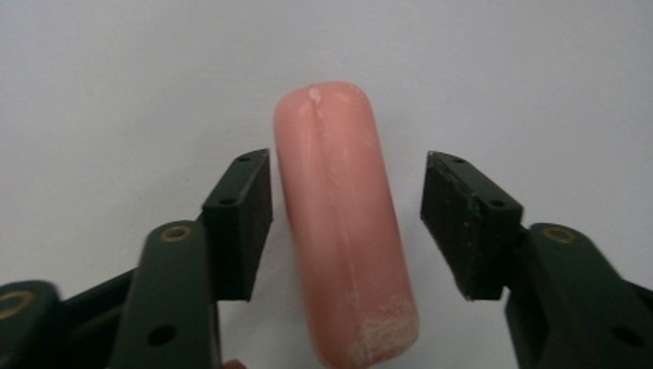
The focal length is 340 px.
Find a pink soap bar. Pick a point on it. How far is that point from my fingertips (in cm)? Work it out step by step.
Where the fingertips would meet: pixel (341, 170), depth: about 10.8 cm
Pink soap bar: pixel (361, 311), depth: about 8.4 cm
Ahead = object depth - fingertip depth = 8.4 - 10.8 = -2.4 cm
Right of the fingertips: about 0.4 cm
Down from the fingertips: about 3.7 cm
Total distance = sqrt(ahead^2 + right^2 + down^2) = sqrt((-2.4)^2 + 0.4^2 + 3.7^2) = 4.4 cm
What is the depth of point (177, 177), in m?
0.140
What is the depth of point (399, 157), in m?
0.149
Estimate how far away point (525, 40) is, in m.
0.164
